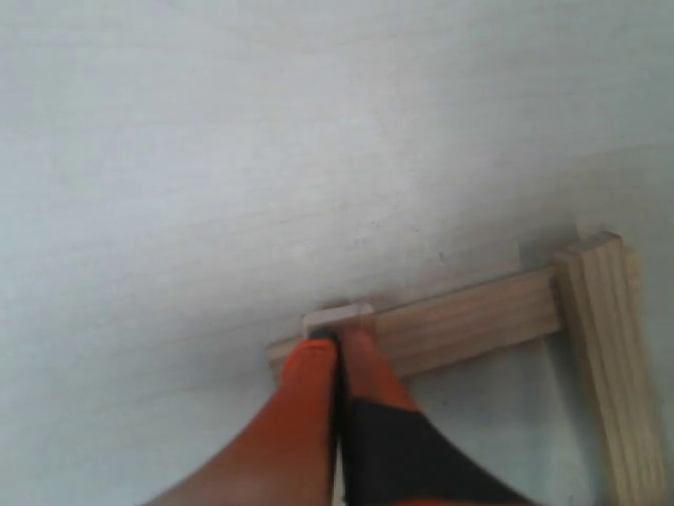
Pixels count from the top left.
### How much distance lies between the end stick located at (606, 357) and pixel (166, 260), point to point, in cm? Reply in plain English.
roughly 11.7 cm

### Which one is closer up, pixel (84, 60) or pixel (658, 30)? Reply in plain English.
Pretty sure it's pixel (84, 60).

### How far away does the end stick located at (606, 357) sit from the point where this was shot, in cm? Reply in plain English.
Maybe 14.1 cm.

